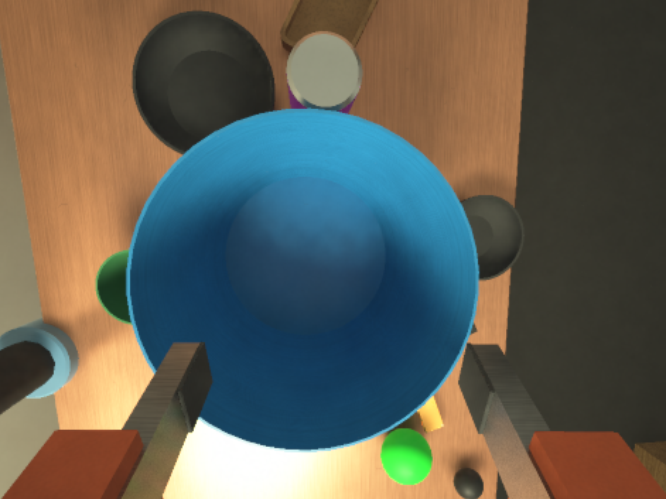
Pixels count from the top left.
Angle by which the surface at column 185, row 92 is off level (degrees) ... 0°
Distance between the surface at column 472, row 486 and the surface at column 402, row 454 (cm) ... 13 centimeters
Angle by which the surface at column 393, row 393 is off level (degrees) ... 89°
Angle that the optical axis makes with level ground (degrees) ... 82°
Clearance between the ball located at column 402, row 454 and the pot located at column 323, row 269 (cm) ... 14 centimeters
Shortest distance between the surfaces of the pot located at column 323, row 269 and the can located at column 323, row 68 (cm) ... 2 centimeters
